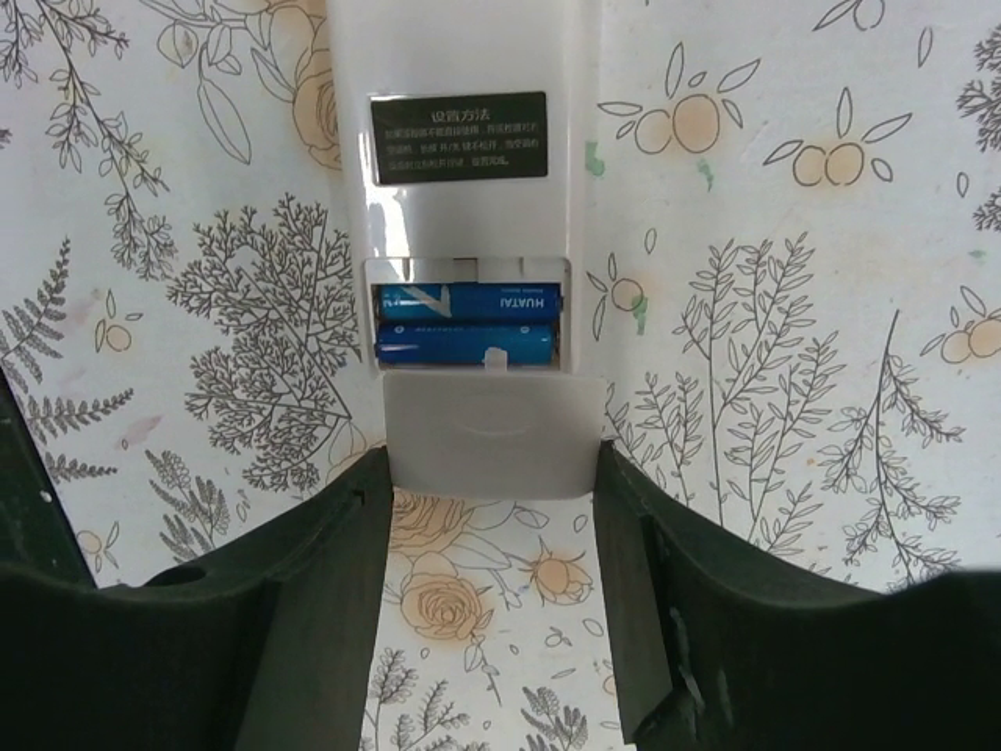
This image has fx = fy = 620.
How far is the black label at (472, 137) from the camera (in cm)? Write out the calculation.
Real size ≈ 3.6 cm
Edge pixels: (376, 142), (546, 134)
Apparent size = √((546 - 376)² + (142 - 134)²) = 170 px
Depth = focal length · real size / apparent size = 620 · 3.6 / 170 = 13.1 cm
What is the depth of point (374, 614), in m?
0.12
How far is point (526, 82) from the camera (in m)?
0.12
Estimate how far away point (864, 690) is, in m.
0.04
